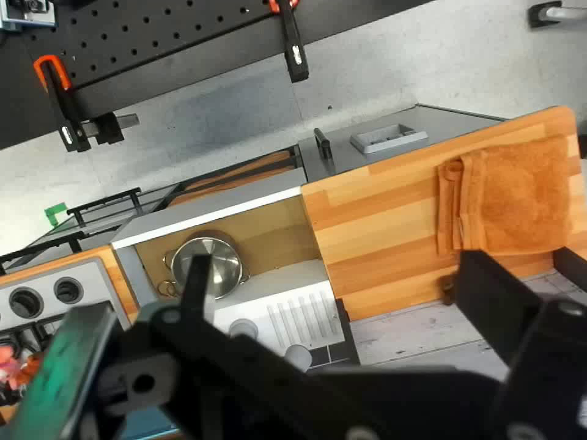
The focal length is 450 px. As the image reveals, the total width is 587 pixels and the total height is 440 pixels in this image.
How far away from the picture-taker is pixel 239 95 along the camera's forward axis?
1214 mm

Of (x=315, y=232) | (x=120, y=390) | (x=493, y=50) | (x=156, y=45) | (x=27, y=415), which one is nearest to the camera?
(x=27, y=415)

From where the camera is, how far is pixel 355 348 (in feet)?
2.194

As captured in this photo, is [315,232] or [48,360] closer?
[48,360]

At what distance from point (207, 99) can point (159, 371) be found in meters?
1.181

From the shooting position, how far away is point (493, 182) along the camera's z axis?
66.7cm

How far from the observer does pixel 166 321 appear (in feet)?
0.358

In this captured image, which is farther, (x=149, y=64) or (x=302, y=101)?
(x=302, y=101)

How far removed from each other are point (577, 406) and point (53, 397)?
94mm

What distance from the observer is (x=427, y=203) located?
693 millimetres

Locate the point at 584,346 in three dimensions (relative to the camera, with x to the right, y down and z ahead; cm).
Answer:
(6.1, 2.7, 9.9)

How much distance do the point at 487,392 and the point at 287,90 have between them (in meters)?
1.188

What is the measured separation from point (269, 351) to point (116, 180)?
1.284 meters

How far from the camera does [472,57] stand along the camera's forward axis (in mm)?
1206

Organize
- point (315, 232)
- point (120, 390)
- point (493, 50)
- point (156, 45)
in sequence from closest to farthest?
point (120, 390), point (156, 45), point (315, 232), point (493, 50)

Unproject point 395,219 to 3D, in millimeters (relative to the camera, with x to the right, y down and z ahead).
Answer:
(155, -1, 700)

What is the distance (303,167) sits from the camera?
0.826 metres

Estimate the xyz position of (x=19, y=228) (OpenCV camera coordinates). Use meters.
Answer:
(-0.813, 0.026, 1.282)

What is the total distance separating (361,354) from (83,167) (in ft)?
3.187

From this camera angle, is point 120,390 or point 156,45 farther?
point 156,45

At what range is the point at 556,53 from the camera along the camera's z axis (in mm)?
1203

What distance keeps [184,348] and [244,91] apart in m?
1.181

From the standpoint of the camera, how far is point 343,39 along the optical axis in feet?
3.879
